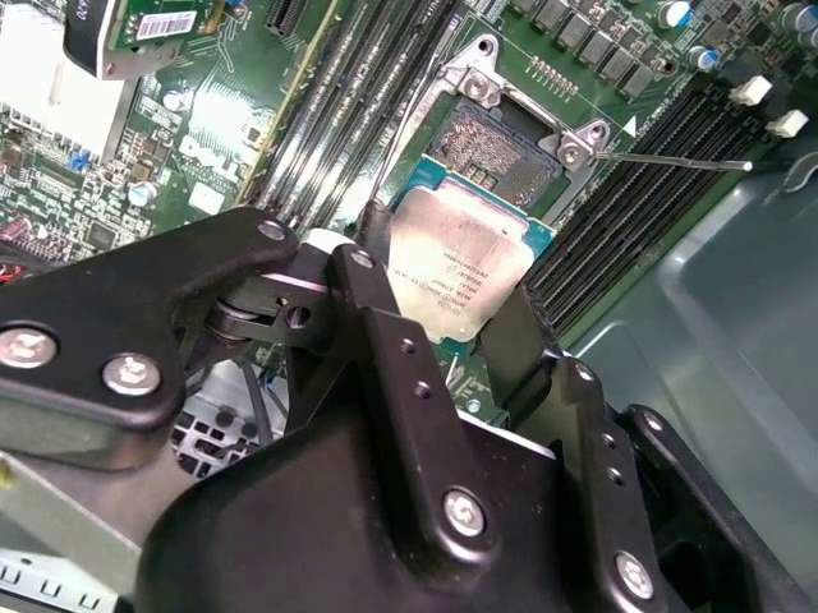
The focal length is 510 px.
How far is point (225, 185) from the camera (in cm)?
22.2
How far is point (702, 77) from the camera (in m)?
0.189
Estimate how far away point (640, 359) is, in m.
0.214
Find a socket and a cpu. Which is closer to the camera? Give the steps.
Socket: pixel (505, 137), depth ≈ 20.3 cm
Cpu: pixel (469, 267), depth ≈ 15.1 cm
Depths: 15.1 < 20.3
Closer: cpu
